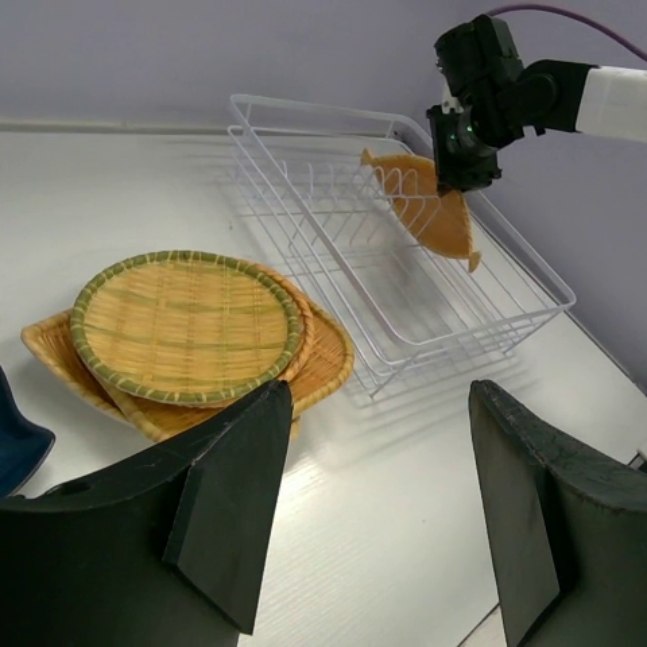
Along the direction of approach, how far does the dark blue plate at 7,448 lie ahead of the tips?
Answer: Approx. 8.2 centimetres.
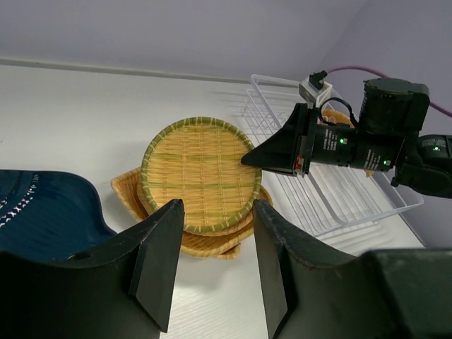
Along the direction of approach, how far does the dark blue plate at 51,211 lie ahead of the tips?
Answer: Approx. 11.2 centimetres.
